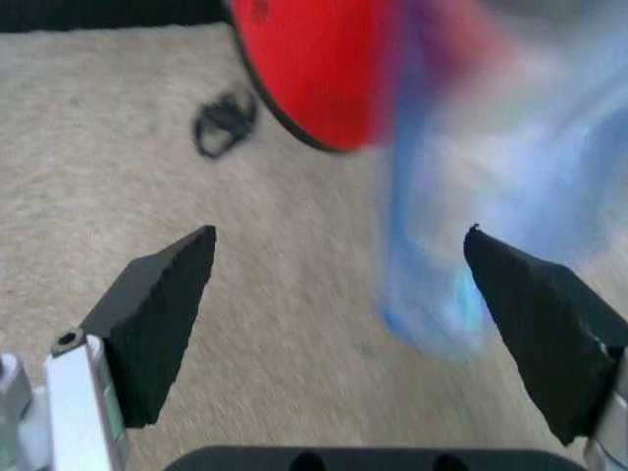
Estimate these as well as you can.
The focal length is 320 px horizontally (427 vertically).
Prompt: What's the span of the small black scrap at (223, 122) along its longest direction?
Response: 93 mm

